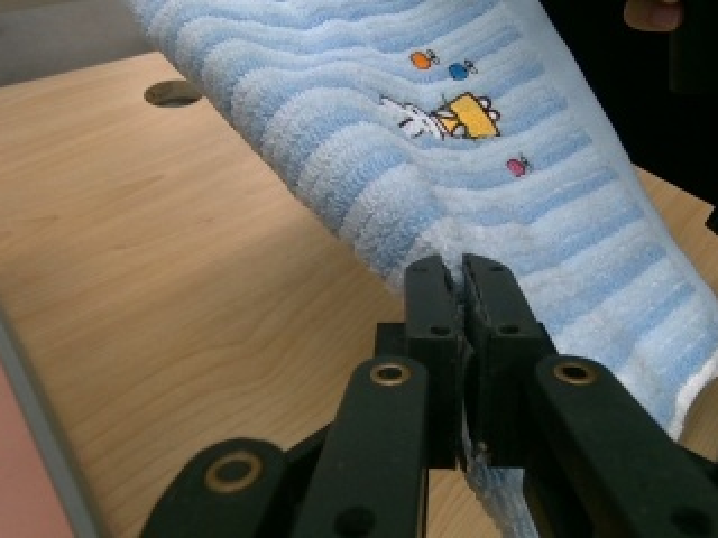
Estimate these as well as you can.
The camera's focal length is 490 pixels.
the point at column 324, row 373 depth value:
25.5 centimeters
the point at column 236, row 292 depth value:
28.9 centimeters
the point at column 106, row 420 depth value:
23.6 centimeters
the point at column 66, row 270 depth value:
29.7 centimeters
